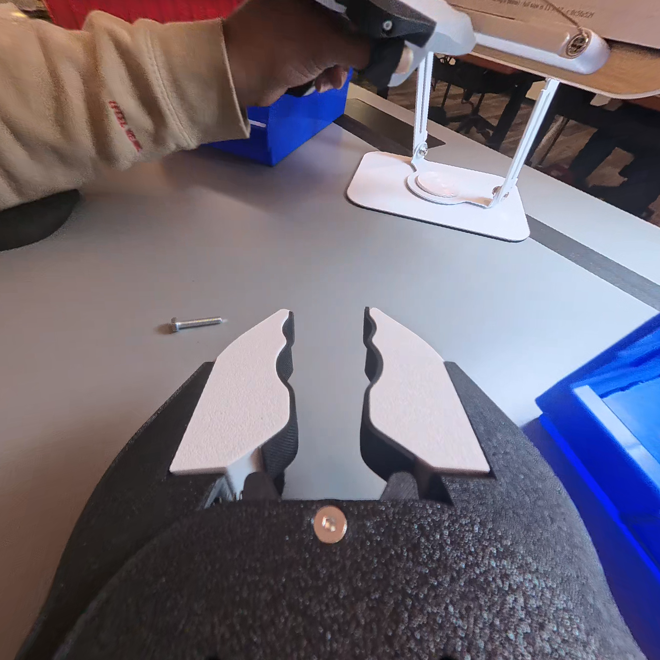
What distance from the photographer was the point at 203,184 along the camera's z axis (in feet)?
1.132

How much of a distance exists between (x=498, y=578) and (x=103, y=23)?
0.356 m

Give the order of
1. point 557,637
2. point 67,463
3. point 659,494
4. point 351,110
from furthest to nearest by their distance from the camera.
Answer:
point 351,110, point 67,463, point 659,494, point 557,637

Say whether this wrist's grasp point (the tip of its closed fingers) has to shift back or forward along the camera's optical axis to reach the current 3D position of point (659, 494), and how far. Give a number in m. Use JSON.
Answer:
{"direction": "back", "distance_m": 0.020}

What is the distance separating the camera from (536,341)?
23.9cm

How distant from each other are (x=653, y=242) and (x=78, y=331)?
0.627m

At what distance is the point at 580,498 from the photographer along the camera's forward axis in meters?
0.168

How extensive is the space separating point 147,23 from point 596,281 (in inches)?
18.30

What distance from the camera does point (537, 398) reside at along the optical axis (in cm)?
17.4

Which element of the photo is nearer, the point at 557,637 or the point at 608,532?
the point at 557,637

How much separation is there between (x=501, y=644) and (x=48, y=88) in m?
0.351

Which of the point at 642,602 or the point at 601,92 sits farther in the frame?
the point at 601,92

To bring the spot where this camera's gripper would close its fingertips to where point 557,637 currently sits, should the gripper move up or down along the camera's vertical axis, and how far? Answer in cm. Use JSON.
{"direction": "down", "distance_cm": 5.0}

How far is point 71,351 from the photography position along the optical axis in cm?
19.7

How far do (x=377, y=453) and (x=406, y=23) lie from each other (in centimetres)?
25.3

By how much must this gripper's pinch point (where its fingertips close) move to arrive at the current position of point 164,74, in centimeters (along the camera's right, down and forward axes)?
(-12.7, -18.8, 6.8)

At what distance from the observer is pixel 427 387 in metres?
0.084

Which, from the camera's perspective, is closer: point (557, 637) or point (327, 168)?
point (557, 637)

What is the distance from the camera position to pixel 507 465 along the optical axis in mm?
63

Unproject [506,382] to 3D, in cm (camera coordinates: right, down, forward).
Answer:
(13.5, 4.0, 21.2)

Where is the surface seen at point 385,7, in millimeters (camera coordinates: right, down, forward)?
(34, -197, 170)

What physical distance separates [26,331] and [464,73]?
2.010m

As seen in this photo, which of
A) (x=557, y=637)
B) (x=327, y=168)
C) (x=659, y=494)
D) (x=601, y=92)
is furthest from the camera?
(x=327, y=168)

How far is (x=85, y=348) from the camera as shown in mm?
199

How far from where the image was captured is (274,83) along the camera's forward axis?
9.04 inches

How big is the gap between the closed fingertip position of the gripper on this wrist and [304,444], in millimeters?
86

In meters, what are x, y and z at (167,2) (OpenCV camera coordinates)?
(-0.340, -0.685, 0.579)
